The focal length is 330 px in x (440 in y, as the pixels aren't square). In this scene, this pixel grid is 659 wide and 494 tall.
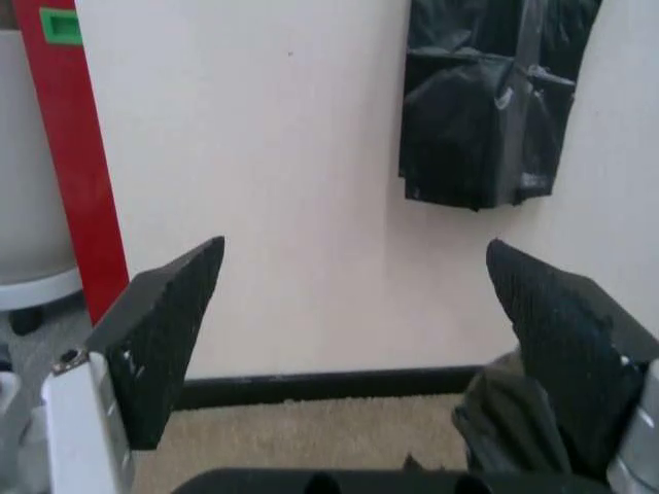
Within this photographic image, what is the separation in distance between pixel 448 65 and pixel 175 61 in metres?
0.369

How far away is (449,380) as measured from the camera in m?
0.708

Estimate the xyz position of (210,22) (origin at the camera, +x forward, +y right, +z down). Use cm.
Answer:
(44.5, -16.1, -23.1)

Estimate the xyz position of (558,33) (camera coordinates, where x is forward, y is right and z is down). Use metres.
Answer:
(0.453, 0.315, -0.224)

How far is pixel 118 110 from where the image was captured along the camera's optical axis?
1.547ft

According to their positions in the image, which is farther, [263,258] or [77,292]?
[77,292]

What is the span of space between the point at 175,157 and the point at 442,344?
56.0 cm

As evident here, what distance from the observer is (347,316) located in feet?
2.082

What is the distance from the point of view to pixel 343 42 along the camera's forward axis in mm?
469

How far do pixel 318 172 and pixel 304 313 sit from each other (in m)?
0.205

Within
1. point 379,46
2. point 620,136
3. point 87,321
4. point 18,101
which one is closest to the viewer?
point 379,46

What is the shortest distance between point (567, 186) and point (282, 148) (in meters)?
0.494

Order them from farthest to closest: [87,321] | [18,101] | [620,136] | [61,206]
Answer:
[87,321] > [61,206] > [18,101] > [620,136]

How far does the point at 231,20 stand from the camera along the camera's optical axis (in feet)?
1.464

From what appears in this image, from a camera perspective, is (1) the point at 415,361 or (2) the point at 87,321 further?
(2) the point at 87,321

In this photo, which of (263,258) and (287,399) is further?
(287,399)

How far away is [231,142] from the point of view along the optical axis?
502 mm

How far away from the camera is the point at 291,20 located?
45.3 cm

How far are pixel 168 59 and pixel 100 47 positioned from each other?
0.290 ft

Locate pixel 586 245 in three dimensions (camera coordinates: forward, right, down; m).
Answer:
(0.623, 0.486, -0.006)

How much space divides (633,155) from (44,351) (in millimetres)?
1230

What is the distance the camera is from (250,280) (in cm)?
58.6

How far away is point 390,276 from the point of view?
61.4cm
